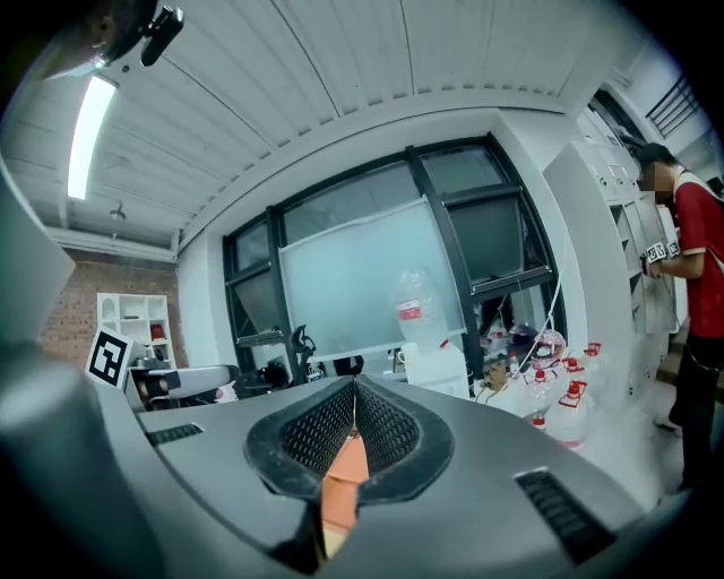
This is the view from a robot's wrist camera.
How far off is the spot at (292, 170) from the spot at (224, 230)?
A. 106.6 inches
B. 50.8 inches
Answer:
B. 50.8 inches
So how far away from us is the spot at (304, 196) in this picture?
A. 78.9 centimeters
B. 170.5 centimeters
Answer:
B. 170.5 centimeters
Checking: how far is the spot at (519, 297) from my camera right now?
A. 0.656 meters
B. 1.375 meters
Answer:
B. 1.375 meters
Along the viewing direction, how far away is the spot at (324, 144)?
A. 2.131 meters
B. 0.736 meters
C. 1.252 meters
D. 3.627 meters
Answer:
C. 1.252 meters
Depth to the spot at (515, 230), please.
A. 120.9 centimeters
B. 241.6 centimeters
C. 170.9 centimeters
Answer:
A. 120.9 centimeters
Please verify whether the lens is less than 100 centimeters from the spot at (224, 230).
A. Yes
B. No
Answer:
B. No
